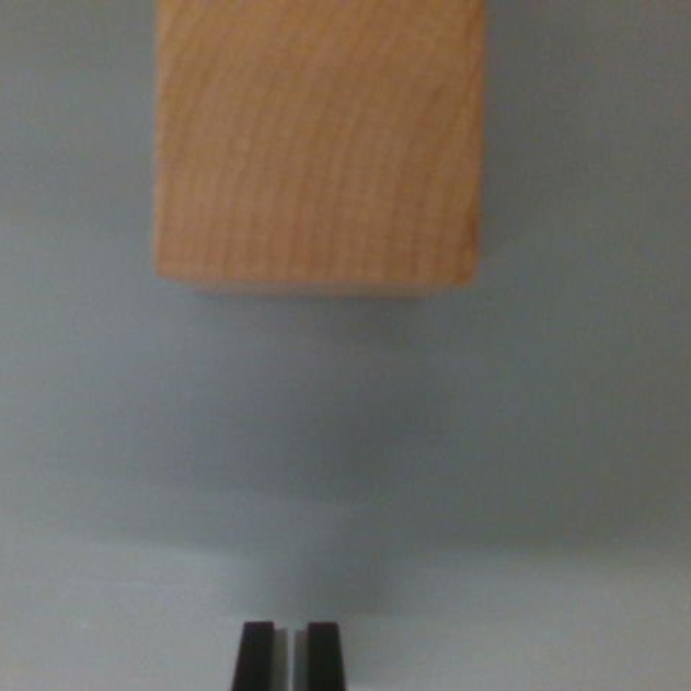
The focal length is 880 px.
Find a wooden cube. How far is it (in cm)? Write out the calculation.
Position in the image: (321, 121)
Opposite edges: (156, 142), (480, 148)
Apparent size = √((480 − 156)² + (148 − 142)²) = 324 px
True size ≈ 4.3 cm
Depth = focal length × true size ÷ apparent size = 880 × 4.3 ÷ 324 = 11.7 cm
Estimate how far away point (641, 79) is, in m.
0.16
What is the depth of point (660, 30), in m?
0.16
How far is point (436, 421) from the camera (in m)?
0.16
